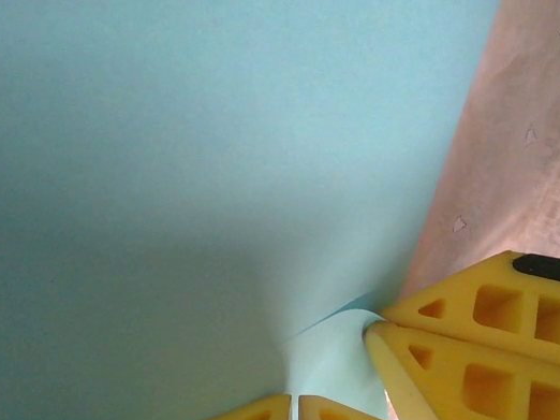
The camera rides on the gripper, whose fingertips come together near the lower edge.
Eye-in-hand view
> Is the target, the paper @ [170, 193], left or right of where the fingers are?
Left
